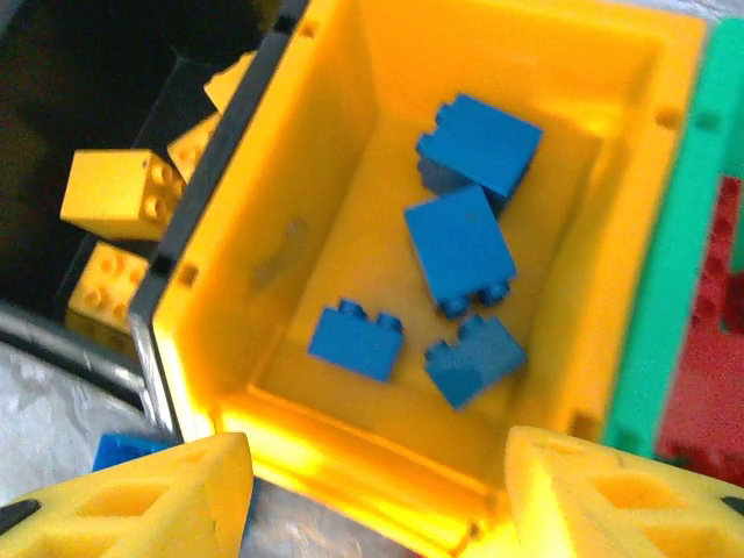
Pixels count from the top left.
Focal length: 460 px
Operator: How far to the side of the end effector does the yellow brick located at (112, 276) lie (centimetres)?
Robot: 11.7 cm to the left
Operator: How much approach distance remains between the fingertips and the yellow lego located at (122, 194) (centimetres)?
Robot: 12.4 cm
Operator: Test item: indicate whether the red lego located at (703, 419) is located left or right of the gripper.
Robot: right
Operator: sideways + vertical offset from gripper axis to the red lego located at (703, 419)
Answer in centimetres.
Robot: 10.5 cm to the right, 3.0 cm down
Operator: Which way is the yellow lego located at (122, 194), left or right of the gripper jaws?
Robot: left
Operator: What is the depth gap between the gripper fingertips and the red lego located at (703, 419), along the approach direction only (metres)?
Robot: 0.042 m
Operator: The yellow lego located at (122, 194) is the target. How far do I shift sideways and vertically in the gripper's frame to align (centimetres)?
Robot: 10.9 cm to the left, 2.2 cm up
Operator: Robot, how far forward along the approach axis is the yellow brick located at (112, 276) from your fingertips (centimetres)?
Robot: 11.3 cm
